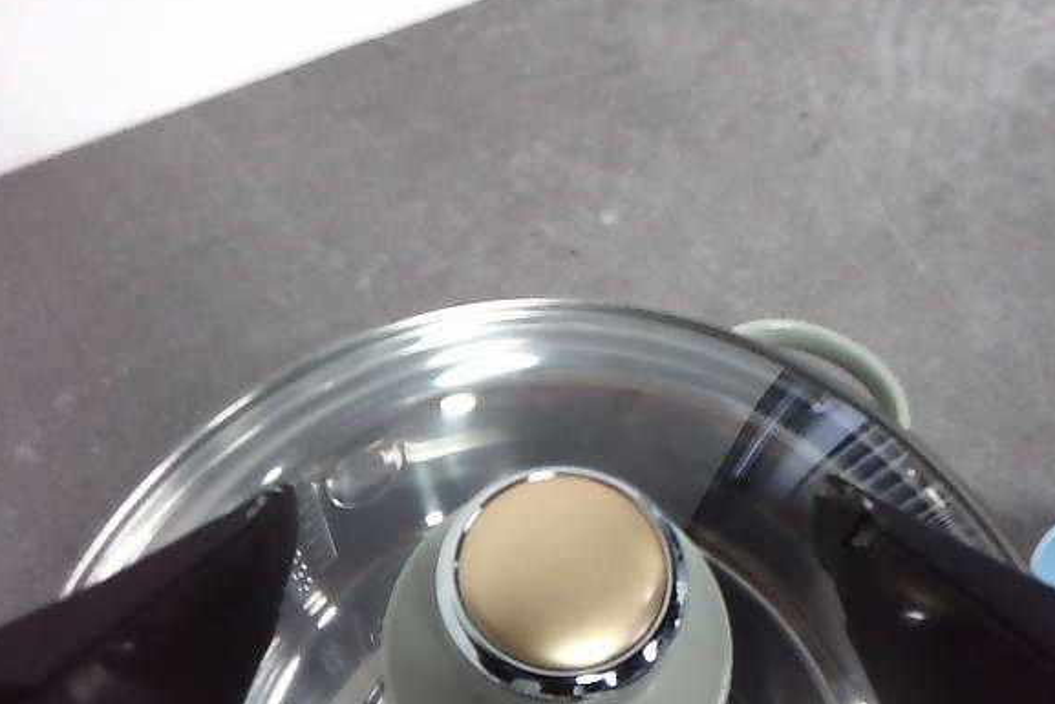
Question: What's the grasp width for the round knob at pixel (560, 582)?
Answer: 0.040 m

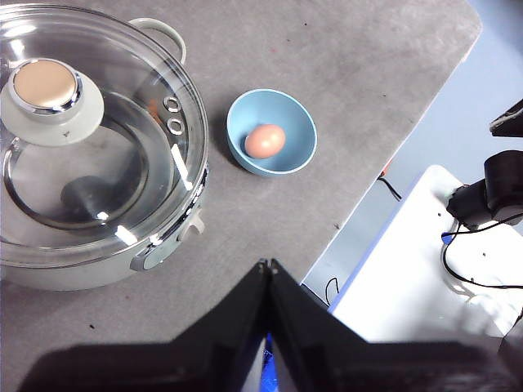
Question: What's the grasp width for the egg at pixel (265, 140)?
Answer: 0.053 m

